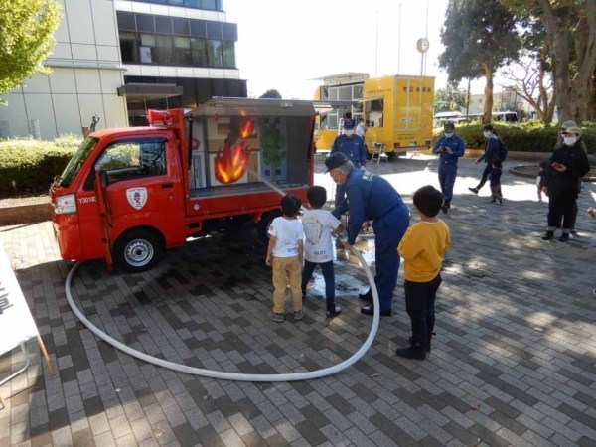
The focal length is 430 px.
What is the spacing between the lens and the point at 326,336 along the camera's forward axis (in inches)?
166

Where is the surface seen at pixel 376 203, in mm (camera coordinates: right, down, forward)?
(799, -206, 4359)

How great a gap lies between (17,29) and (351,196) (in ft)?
28.6

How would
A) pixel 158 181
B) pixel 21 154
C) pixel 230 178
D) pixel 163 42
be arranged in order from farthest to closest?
pixel 163 42
pixel 21 154
pixel 230 178
pixel 158 181

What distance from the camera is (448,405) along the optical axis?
3.18 metres

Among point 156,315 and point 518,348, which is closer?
point 518,348

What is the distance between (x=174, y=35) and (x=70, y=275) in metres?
28.1

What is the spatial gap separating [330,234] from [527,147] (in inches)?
671

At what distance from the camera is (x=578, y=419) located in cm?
301

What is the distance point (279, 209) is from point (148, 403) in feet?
13.8

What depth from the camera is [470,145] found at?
2050 cm

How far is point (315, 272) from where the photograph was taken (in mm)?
6055

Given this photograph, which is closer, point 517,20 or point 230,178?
point 230,178

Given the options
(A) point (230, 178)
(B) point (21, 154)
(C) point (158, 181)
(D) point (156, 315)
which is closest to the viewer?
(D) point (156, 315)

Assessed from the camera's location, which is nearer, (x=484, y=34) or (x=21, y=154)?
(x=21, y=154)

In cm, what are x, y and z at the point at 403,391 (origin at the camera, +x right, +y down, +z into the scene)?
(82, 131, 336)

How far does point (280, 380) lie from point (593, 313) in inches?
137

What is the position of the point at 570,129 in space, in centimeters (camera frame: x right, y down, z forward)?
(420, -145, 663)

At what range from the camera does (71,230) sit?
544 cm

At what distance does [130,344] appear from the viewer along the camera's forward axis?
414 centimetres

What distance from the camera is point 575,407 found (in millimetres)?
3135

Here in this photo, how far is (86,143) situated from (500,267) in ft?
19.7

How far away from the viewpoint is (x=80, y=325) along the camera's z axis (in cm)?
454
